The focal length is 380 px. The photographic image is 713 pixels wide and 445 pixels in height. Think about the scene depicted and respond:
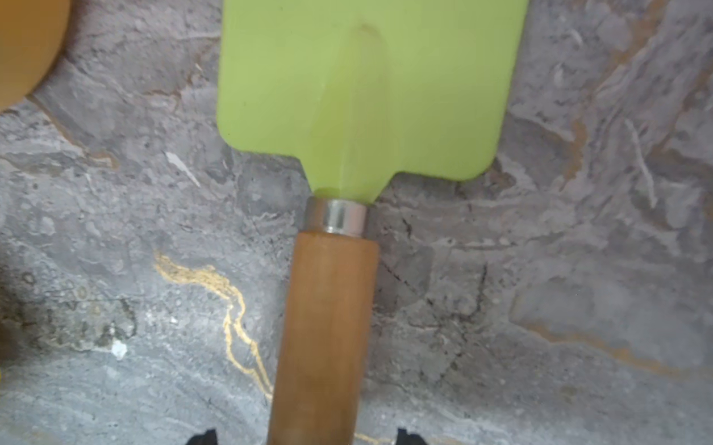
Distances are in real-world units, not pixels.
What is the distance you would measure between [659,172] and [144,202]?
0.484 ft

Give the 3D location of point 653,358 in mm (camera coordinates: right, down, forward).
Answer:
(84, 37, 120)

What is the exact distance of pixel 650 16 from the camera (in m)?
0.105

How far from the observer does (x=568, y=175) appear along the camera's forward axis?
0.367 feet

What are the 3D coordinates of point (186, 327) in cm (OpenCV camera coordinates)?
(-5.9, 3.4, 12.4)

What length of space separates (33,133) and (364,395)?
0.135 m

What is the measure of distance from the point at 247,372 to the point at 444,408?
66 millimetres

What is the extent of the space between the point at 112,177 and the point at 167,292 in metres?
0.039

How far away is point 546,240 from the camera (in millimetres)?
115

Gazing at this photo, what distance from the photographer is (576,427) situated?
12.5cm

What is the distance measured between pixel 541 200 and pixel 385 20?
2.46 inches

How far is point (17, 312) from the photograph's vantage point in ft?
0.410

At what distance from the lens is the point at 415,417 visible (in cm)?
12.6

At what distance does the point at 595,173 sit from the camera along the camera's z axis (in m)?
0.112

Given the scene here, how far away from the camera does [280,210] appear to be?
4.56 inches

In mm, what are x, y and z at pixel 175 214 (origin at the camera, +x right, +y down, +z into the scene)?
(-59, -2, 117)

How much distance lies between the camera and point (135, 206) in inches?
4.59
